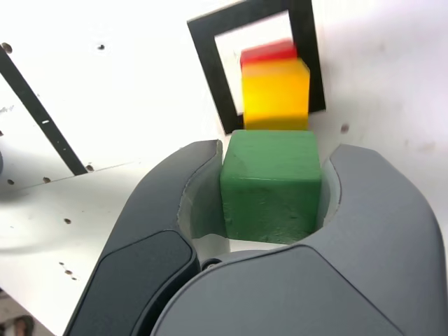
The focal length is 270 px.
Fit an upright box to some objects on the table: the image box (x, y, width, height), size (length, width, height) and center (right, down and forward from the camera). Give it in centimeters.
red block: [240, 39, 58, 29], [4.0, 0.9, 4.2], [3.3, -9.0, 21.0] cm

